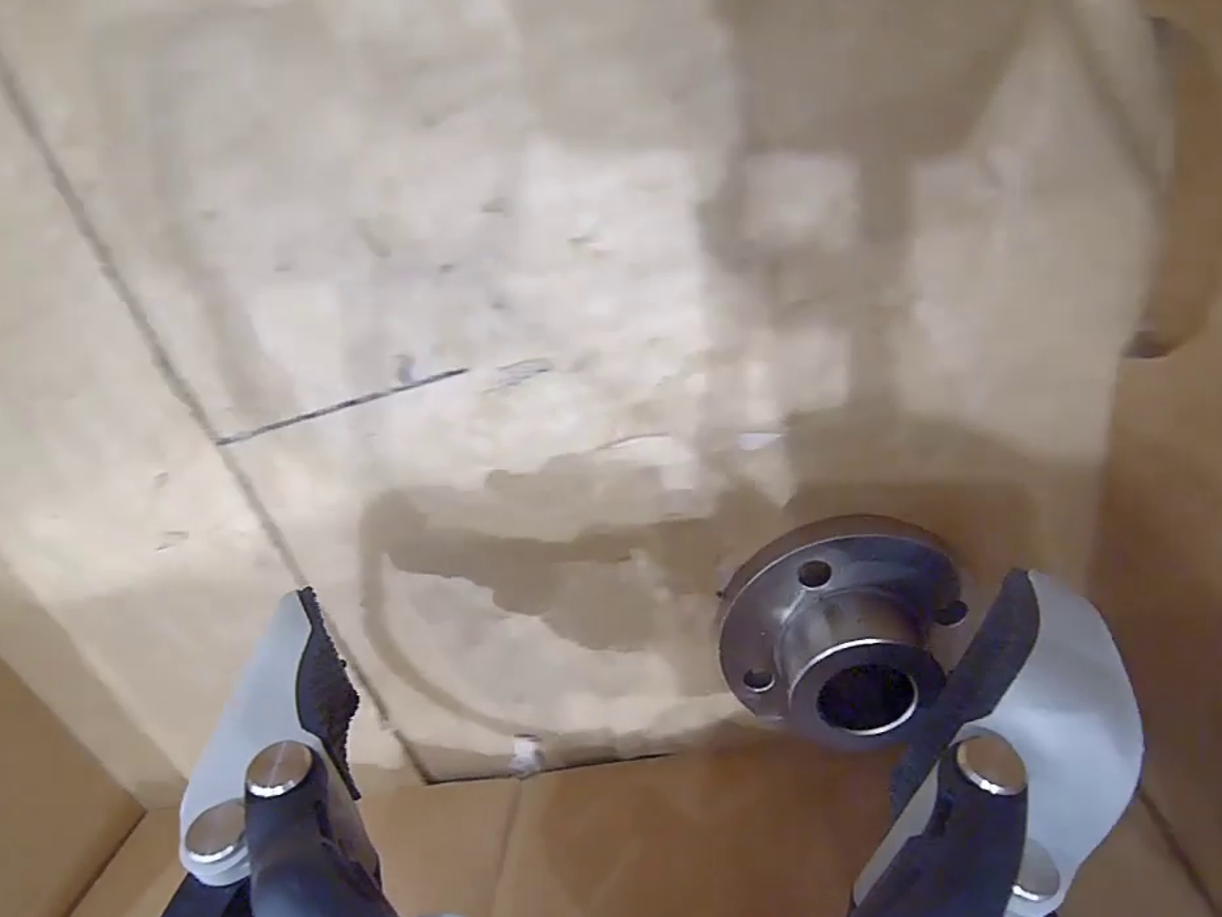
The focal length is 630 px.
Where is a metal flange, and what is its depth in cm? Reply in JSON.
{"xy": [837, 648], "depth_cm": 11.8}
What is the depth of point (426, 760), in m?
0.179
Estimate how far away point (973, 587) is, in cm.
12.7
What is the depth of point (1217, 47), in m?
0.069
